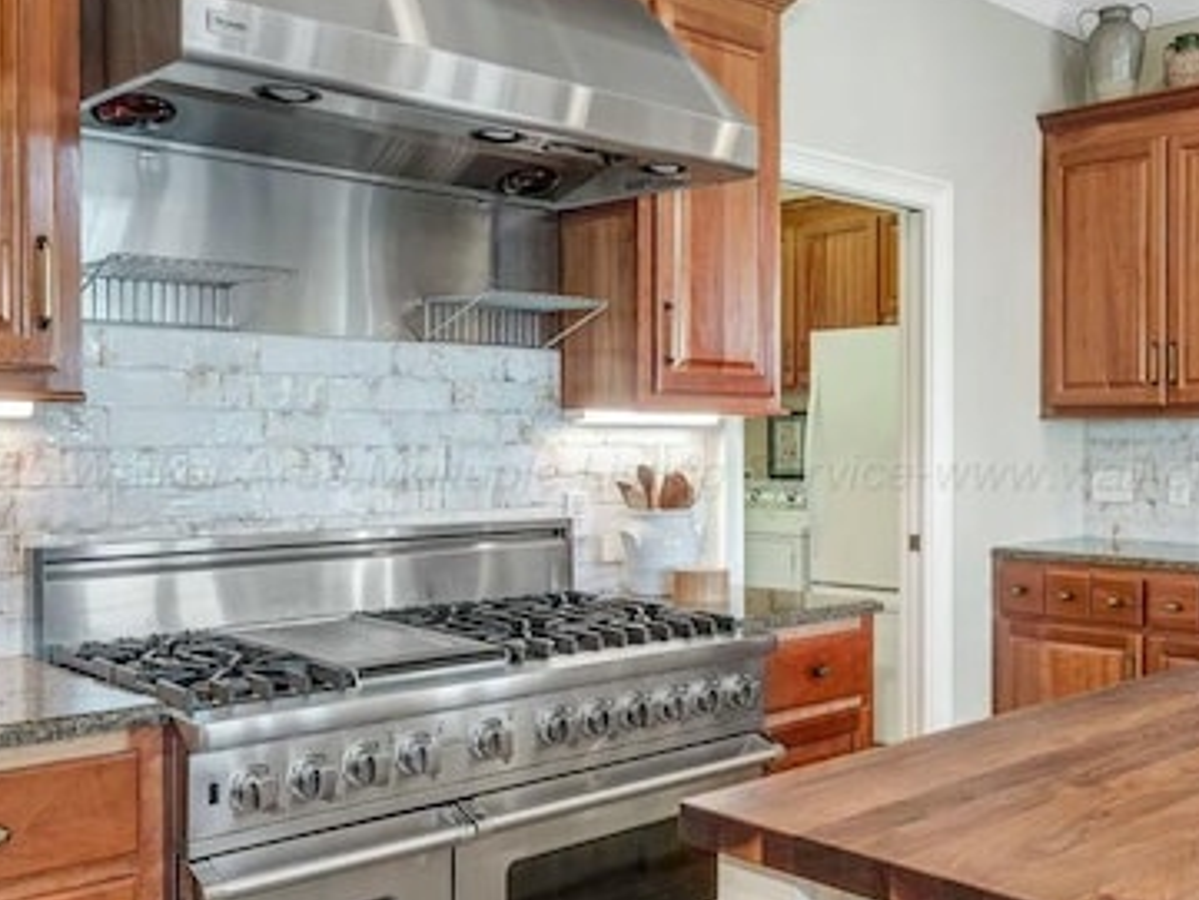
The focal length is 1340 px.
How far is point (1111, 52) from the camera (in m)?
4.61
